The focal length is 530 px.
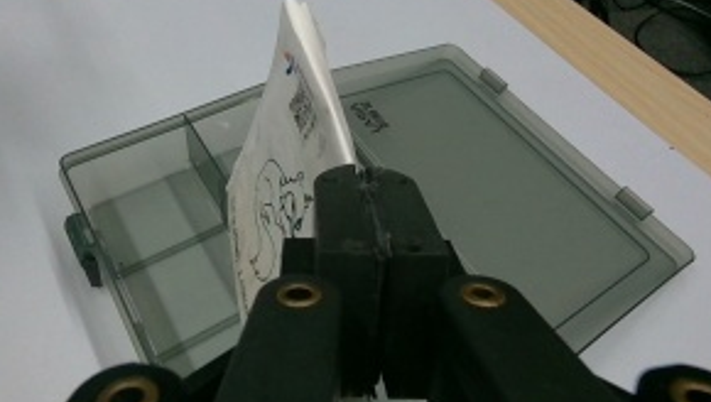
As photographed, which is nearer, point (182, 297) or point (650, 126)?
point (182, 297)

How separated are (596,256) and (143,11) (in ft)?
1.105

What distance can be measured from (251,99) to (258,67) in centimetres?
7.4

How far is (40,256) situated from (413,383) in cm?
24.0

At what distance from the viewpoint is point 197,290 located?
25.6 cm

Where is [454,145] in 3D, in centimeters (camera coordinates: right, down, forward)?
(6.0, -3.4, 33.0)

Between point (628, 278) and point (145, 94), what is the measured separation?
297 millimetres

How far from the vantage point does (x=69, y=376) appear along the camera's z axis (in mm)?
226

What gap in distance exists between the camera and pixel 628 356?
27.2 centimetres

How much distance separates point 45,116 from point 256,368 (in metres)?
0.311

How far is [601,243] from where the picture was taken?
30.2cm

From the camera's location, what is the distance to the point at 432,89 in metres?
0.355

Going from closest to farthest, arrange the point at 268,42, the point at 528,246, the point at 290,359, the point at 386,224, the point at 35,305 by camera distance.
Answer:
the point at 290,359
the point at 386,224
the point at 35,305
the point at 528,246
the point at 268,42

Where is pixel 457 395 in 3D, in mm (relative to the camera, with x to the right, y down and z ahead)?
(13, 25, 70)

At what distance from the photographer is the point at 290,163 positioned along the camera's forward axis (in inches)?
5.08

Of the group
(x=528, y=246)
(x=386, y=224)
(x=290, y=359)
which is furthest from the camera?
(x=528, y=246)

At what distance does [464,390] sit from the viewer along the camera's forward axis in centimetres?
6.4

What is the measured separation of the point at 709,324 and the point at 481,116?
0.165m

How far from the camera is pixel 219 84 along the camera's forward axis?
1.115ft

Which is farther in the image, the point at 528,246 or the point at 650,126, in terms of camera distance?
the point at 650,126

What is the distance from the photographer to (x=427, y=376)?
0.261ft

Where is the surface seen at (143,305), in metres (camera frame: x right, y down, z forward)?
(-0.101, 0.050, 0.248)

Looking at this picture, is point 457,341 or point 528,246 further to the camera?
point 528,246
